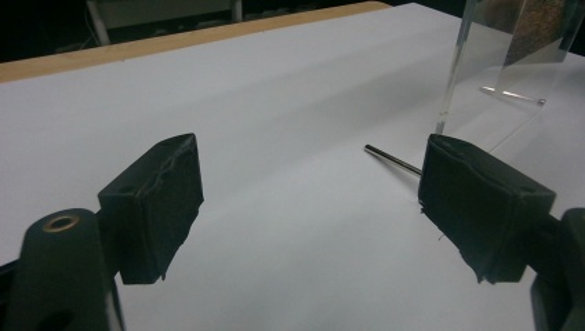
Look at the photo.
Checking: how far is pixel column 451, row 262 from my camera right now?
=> 7.4in, roughly.
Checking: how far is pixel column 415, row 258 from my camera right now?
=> 7.4in, roughly.
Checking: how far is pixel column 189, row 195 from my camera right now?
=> 3.5in, roughly.
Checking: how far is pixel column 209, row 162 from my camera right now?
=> 9.3in, roughly.
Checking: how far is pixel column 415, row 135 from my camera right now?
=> 11.3in, roughly.
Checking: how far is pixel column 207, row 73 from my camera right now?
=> 13.4in, roughly.
